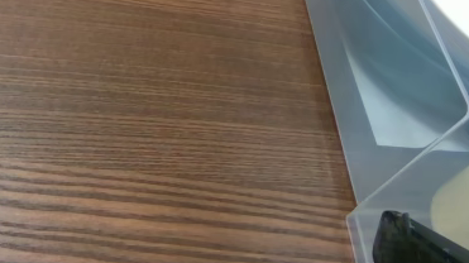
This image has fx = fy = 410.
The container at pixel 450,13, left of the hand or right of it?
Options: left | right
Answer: right
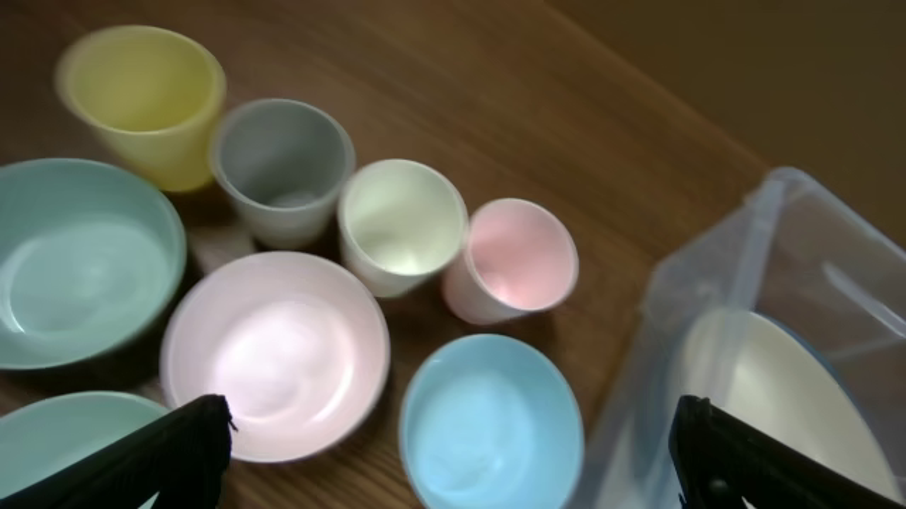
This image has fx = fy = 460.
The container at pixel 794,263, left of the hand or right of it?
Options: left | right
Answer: right
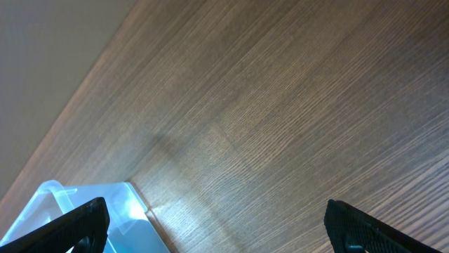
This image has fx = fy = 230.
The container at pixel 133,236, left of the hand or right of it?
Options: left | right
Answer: left
